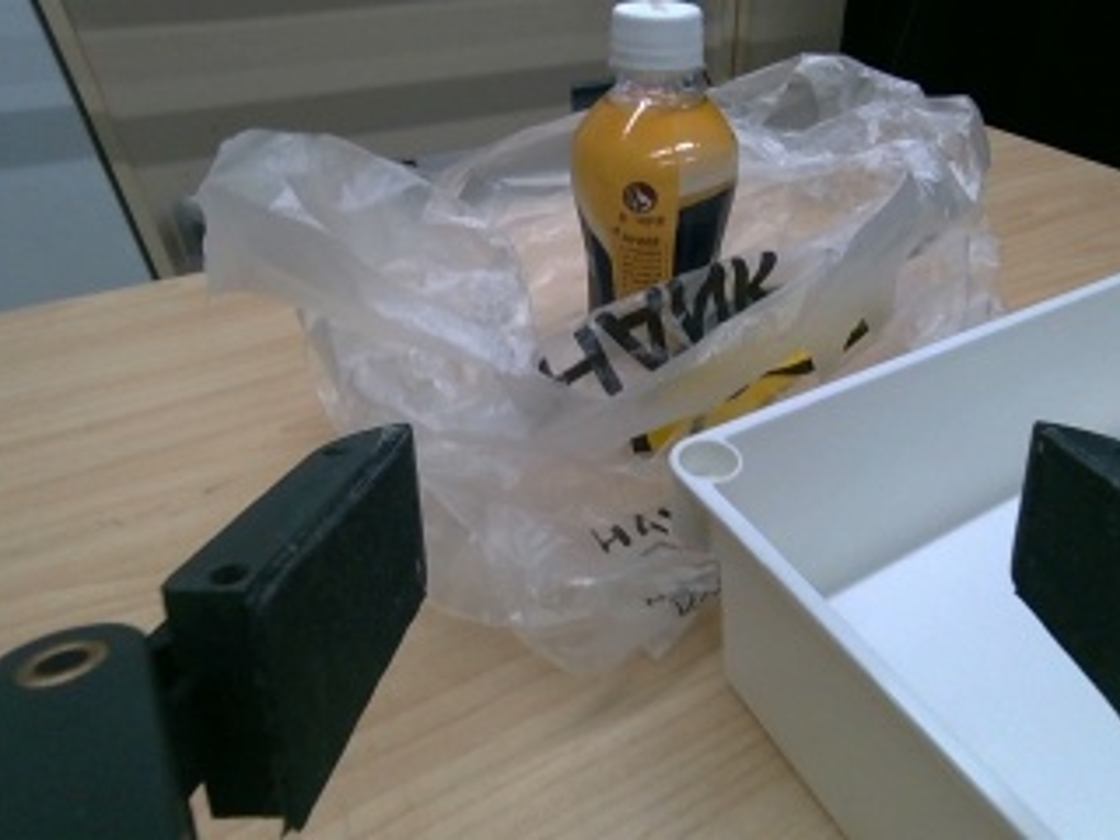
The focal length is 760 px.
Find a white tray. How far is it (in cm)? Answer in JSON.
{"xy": [999, 708], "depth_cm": 22.4}
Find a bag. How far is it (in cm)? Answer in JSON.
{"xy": [425, 260], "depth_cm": 21.8}
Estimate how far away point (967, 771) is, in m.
0.131
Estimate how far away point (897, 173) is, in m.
0.289
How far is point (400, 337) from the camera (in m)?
0.184
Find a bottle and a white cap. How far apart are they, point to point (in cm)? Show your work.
Bottle: pixel (652, 138), depth ≈ 24.6 cm
White cap: pixel (663, 43), depth ≈ 23.6 cm
Difference across the image ≈ 2.6 cm
Depth difference = 24.6 - 23.6 = 1.0 cm
Straight-line distance = sqrt(difference across the image^2 + depth difference^2) = sqrt(2.6^2 + 1.0^2) = 2.8 cm
